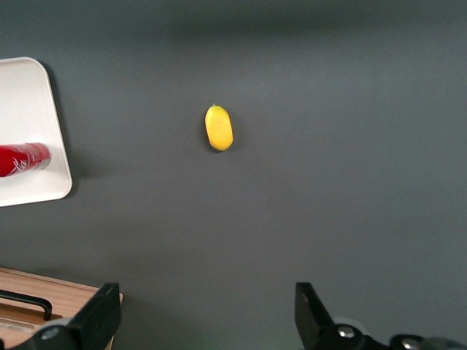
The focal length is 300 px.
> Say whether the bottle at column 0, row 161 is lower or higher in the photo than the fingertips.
The bottle at column 0, row 161 is higher in the photo.
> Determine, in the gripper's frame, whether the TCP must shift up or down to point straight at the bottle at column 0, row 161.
The gripper should go up.
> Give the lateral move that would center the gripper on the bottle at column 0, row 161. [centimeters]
31.2 cm left or so.
